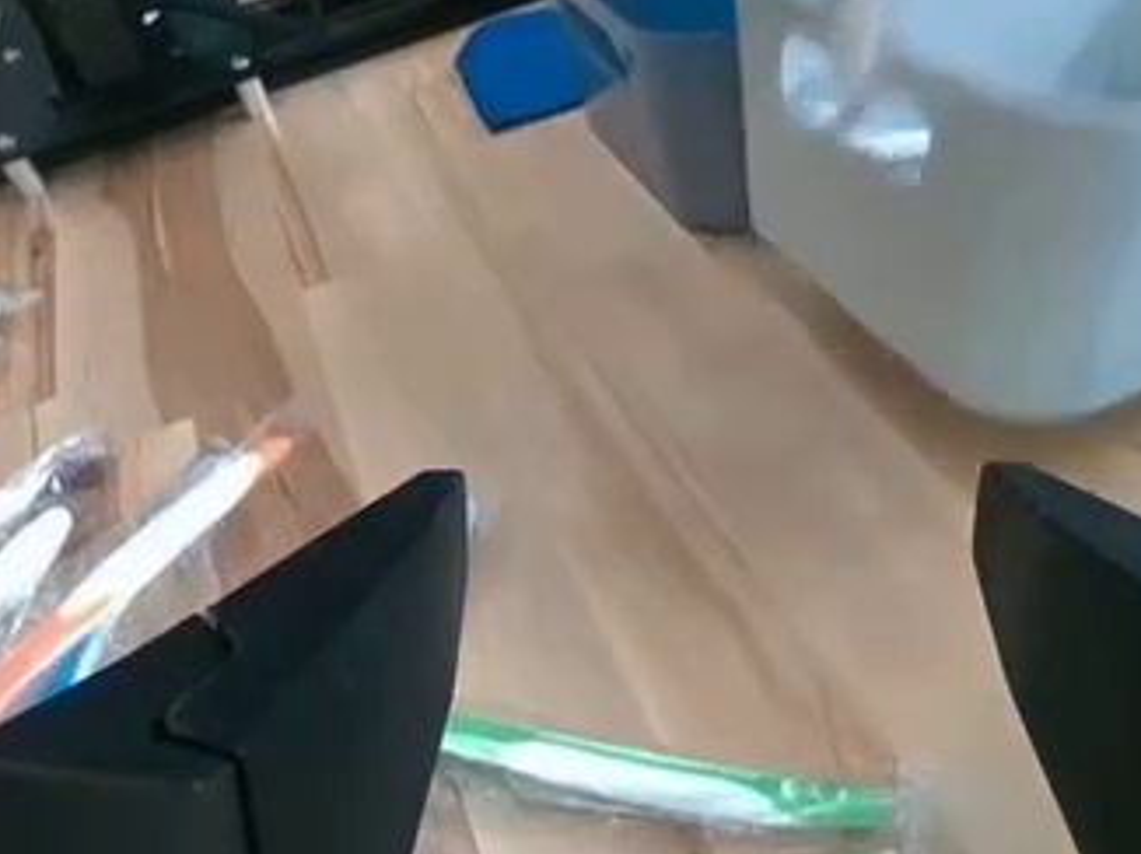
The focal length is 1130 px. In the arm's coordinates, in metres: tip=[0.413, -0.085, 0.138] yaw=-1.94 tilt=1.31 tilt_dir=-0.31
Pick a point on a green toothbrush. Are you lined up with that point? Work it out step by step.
Green toothbrush: at (649, 775)
Spot straight below the gripper: below the image
Offset right in the image ≈ -0.036 m
Offset up in the image ≈ 0.057 m
Image right, in the arm's axes = (cos(yaw), sin(yaw)) = (cos(-1.94), sin(-1.94)) = (-0.361, -0.933)
Image up, in the arm's axes = (-sin(yaw), cos(yaw)) = (0.933, -0.361)
Move = offset right * image right + offset up * image up = -0.036 * (-0.361, -0.933) + 0.057 * (0.933, -0.361) = (0.066, 0.013) m
Goal = tip + move = (0.413, -0.085) + (0.066, 0.013) = (0.479, -0.072) m
Length of the move = sqrt(0.066^2 + 0.013^2) = 0.067 m
Lined up (within 0.02 m)? 0.067 >= 0.02, so no
